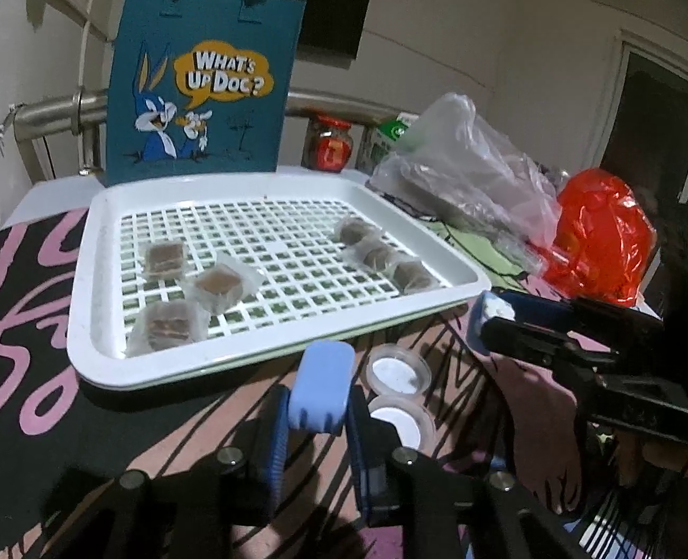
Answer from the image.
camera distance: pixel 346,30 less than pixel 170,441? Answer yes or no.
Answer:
No
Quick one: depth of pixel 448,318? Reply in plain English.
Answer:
About 272 millimeters from the camera.
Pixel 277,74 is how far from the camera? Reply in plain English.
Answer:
About 396 millimeters from the camera.
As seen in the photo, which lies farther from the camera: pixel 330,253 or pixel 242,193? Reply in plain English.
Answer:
Pixel 242,193 is further.
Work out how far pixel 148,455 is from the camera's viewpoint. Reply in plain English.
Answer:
Maybe 114 millimeters.
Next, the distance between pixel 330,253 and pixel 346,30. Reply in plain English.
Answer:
~1648 millimeters
